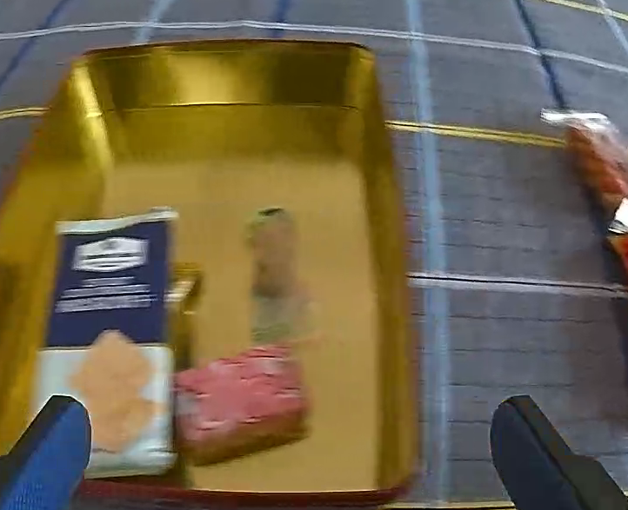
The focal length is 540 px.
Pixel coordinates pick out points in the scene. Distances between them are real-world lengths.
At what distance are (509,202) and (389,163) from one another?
0.290 ft

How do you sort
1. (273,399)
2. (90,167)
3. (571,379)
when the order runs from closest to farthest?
(273,399), (571,379), (90,167)

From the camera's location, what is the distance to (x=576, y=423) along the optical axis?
21.3 cm

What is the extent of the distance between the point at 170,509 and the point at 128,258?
104 millimetres

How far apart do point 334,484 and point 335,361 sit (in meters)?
0.05

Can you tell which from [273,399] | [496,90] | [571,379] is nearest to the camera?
[273,399]

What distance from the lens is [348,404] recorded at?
0.718ft

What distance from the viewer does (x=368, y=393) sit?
0.22 metres

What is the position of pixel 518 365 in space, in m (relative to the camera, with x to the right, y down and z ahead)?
(0.094, 0.050, 0.230)

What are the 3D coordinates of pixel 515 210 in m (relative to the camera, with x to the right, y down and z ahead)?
(0.112, -0.024, 0.283)

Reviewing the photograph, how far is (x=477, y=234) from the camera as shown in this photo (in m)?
0.27

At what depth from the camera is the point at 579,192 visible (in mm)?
293

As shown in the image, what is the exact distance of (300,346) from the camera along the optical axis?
0.771ft

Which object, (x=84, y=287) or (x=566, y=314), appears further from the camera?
(x=566, y=314)

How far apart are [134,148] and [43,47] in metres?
0.17

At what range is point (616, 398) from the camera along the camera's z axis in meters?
0.22

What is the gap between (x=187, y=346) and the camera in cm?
23.3

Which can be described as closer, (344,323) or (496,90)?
(344,323)

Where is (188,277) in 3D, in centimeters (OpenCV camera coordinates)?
(-5.9, 1.1, 24.6)

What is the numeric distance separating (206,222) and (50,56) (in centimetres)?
22.5

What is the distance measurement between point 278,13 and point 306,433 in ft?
1.06

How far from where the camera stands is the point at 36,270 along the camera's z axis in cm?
24.8

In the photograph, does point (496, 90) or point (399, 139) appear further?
point (496, 90)
